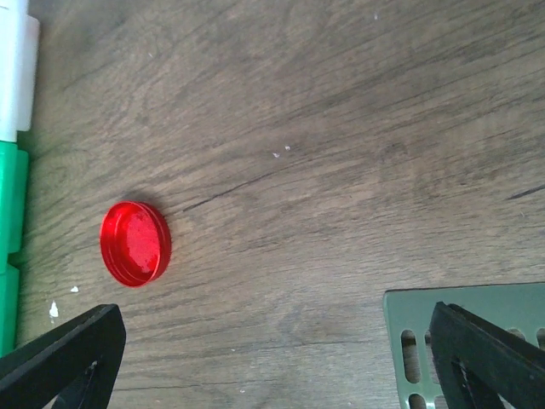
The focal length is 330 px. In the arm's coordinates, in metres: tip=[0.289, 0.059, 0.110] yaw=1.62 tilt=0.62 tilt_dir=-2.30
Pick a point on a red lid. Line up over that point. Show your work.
Red lid: pixel (134, 243)
Spot straight below the gripper: (356, 264)
Offset right in the image: about -0.171 m
Offset up in the image: about 0.001 m
Image right, in the arm's axes = (cos(yaw), sin(yaw)) = (cos(1.62), sin(1.62)) = (-0.049, 0.999)
Image up, in the arm's axes = (-sin(yaw), cos(yaw)) = (-0.999, -0.049)
Move = offset right * image right + offset up * image up = -0.171 * (-0.049, 0.999) + 0.001 * (-0.999, -0.049) = (0.007, -0.171) m
New position = tip + move = (0.289, 0.059) + (0.007, -0.171) = (0.296, -0.112) m
Length of the move = sqrt(0.007^2 + (-0.171)^2) = 0.171 m
Lined up to begin with (within 0.02 m)? 0.171 >= 0.02, so no
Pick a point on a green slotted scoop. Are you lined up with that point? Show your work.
Green slotted scoop: pixel (415, 310)
Spot straight below the gripper: (356, 264)
Offset right in the image: about 0.030 m
Offset up in the image: about -0.021 m
Image right, in the arm's axes = (cos(yaw), sin(yaw)) = (cos(1.62), sin(1.62)) = (-0.049, 0.999)
Image up, in the arm's axes = (-sin(yaw), cos(yaw)) = (-0.999, -0.049)
Move = offset right * image right + offset up * image up = 0.030 * (-0.049, 0.999) + (-0.021) * (-0.999, -0.049) = (0.020, 0.031) m
New position = tip + move = (0.289, 0.059) + (0.020, 0.031) = (0.309, 0.090) m
Length of the move = sqrt(0.020^2 + 0.031^2) = 0.037 m
Lined up (within 0.02 m)? 0.037 >= 0.02, so no
